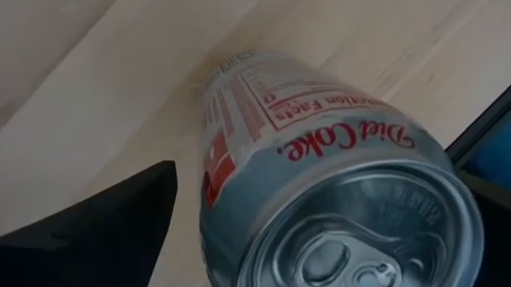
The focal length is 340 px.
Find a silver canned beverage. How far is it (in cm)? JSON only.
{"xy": [341, 225], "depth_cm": 6.7}
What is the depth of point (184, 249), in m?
0.208
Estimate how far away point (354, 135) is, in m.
0.067
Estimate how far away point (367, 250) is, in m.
0.070
